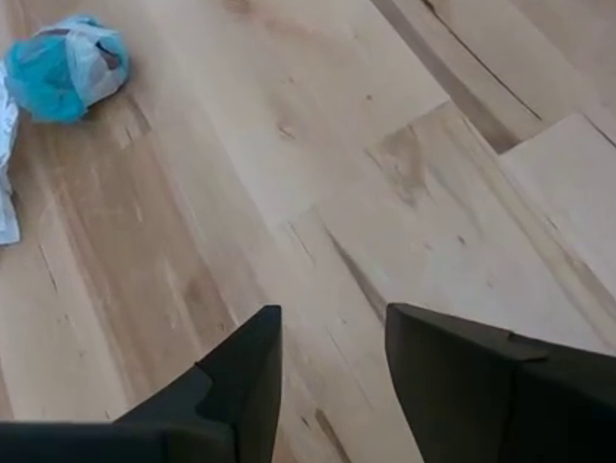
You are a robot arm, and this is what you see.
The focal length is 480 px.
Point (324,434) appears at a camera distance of 6.4 inches.
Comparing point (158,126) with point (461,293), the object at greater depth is point (158,126).
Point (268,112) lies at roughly 8.2 inches from the camera.
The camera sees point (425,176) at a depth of 7.3 inches.
